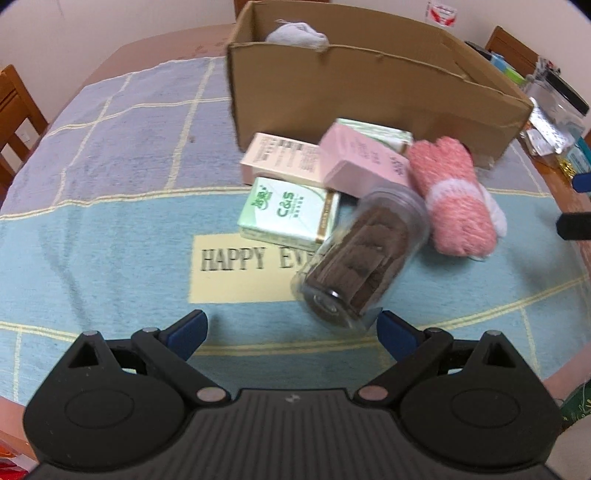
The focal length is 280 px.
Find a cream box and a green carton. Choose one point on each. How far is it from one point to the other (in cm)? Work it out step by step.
Cream box: at (283, 159), depth ≈ 20.1 cm
Green carton: at (288, 212), depth ≈ 18.4 cm
Offset across the image ≈ 4.4 cm
Depth offset = 20.1 - 18.4 = 1.7 cm
Distance = √(offset across the image² + depth offset²) = √(4.4² + 1.7²) = 4.7 cm
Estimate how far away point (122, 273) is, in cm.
17.4
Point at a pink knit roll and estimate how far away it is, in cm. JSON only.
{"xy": [451, 199], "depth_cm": 13.0}
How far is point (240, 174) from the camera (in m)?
0.224
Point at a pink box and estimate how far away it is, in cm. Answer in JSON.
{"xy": [362, 161], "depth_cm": 16.7}
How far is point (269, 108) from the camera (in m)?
0.193
